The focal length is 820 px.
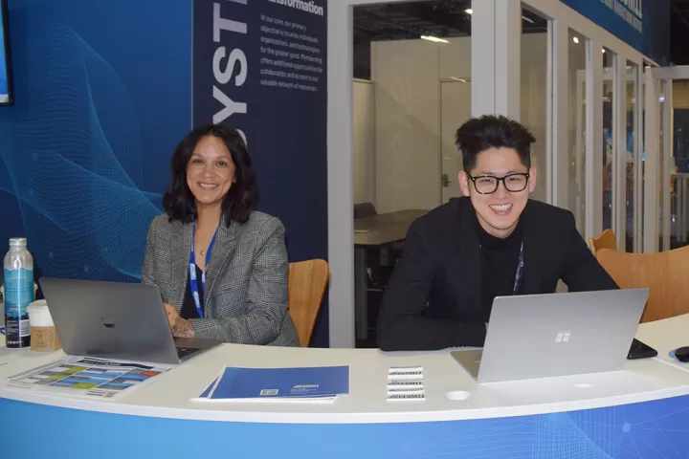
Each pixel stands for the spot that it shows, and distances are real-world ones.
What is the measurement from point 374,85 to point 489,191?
2465mm

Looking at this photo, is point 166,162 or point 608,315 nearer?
point 608,315

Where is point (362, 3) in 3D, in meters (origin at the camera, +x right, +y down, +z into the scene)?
(0.10, -1.31, 4.72)

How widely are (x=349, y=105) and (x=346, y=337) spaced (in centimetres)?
136

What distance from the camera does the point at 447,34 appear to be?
15.2 ft

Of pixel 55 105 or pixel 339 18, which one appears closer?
pixel 55 105

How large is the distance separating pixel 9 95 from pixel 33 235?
681 mm

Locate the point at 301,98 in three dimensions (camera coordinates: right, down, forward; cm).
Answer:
(-23, -72, 448)

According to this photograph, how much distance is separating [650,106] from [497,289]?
8.32 metres

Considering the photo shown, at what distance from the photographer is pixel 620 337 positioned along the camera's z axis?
1.91m

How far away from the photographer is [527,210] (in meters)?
2.67

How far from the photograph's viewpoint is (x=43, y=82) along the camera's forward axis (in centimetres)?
389

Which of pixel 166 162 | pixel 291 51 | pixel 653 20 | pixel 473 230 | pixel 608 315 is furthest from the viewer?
pixel 653 20

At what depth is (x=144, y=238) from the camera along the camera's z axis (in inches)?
144

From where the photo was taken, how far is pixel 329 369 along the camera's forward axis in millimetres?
2037

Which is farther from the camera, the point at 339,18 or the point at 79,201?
the point at 339,18

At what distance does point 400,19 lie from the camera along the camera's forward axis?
471 centimetres

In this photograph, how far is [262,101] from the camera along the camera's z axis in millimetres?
4047

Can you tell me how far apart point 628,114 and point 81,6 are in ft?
22.0

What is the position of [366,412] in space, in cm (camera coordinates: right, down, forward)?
(5, 38, 170)

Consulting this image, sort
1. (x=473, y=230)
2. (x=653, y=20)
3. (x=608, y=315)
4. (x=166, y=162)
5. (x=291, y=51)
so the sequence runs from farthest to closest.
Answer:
(x=653, y=20) → (x=291, y=51) → (x=166, y=162) → (x=473, y=230) → (x=608, y=315)

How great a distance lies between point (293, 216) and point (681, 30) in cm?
1506

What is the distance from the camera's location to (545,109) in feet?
18.2
